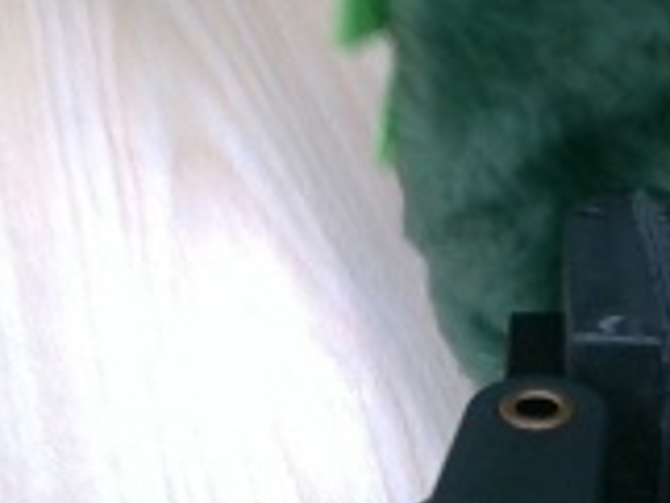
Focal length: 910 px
Depth check: is the surface at (2, 72) in front of the surface at (488, 101) from the camera's point of view? Reply YES or NO. -> NO
Depth check: is the surface at (310, 255) in front of the surface at (526, 155) from the camera's point of view? Reply YES or NO. -> NO
Depth check: is the surface at (667, 496) in front of the surface at (443, 193) from the camera's point of view? Reply YES or NO. -> YES
Guess how far the surface at (513, 22) is from the lens. -> 9.1 cm
